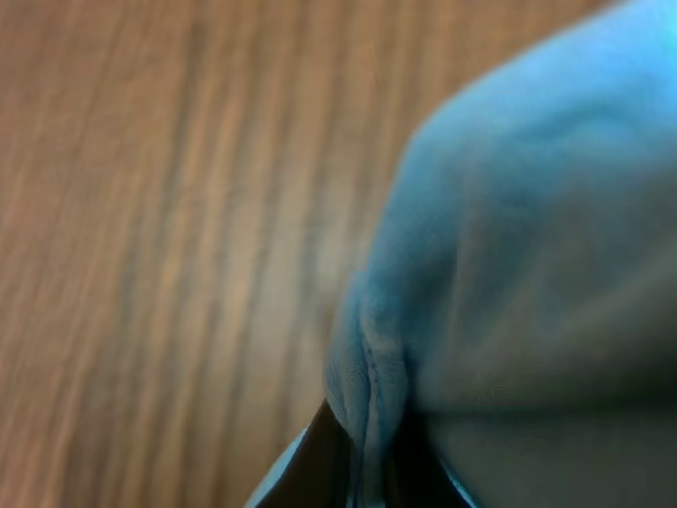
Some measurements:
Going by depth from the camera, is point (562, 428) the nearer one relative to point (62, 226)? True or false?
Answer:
True
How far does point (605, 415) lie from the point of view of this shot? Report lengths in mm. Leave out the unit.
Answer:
94
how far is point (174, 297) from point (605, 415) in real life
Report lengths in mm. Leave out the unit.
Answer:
101
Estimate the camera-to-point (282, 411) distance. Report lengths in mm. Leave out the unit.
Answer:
104
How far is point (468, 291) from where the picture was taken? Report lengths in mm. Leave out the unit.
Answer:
101
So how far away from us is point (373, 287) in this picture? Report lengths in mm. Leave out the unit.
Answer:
104
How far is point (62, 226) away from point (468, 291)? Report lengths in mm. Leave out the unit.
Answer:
101
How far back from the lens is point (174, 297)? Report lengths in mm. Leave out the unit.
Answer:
112
